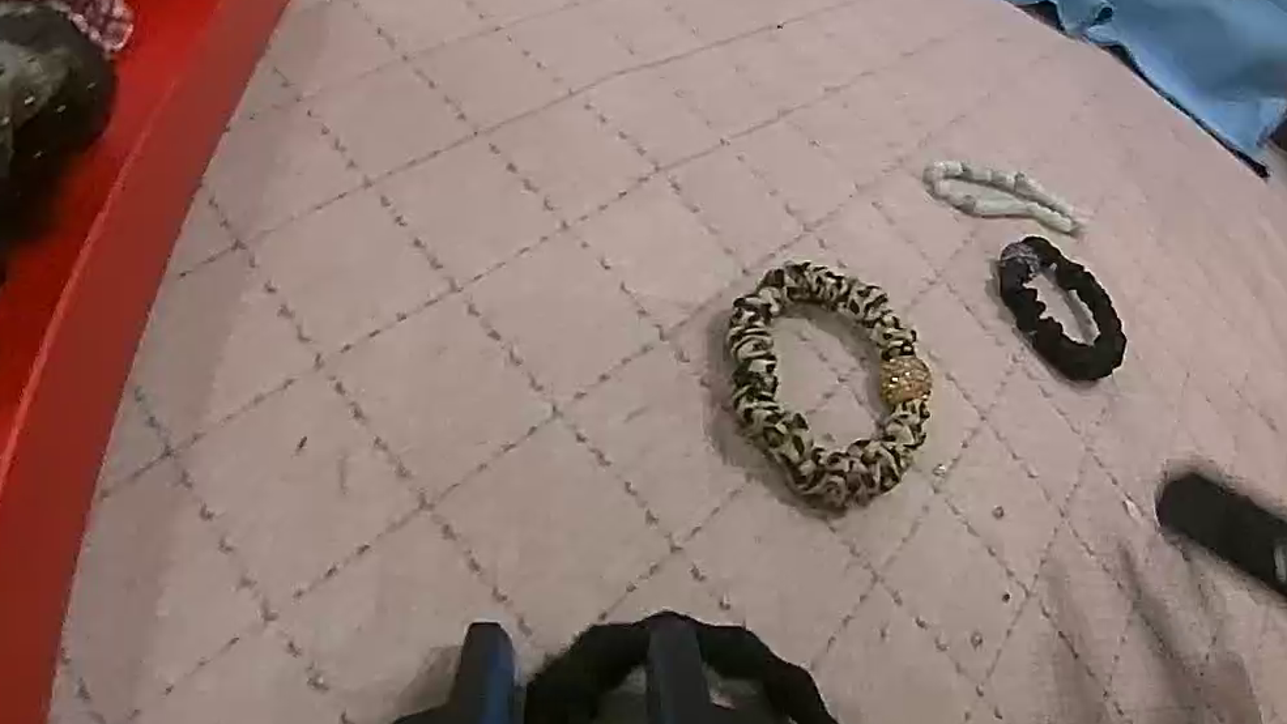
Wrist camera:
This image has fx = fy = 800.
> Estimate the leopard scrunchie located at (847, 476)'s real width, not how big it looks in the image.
About 53 mm across.
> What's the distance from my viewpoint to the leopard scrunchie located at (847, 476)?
About 160 mm.
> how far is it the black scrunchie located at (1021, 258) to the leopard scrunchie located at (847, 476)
Roughly 128 mm.
